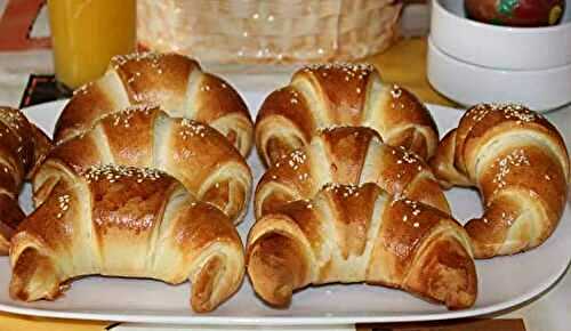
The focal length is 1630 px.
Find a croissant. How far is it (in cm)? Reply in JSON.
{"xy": [127, 236], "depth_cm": 88.3}
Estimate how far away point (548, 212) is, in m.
0.93
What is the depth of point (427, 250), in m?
0.88
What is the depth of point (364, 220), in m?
0.88
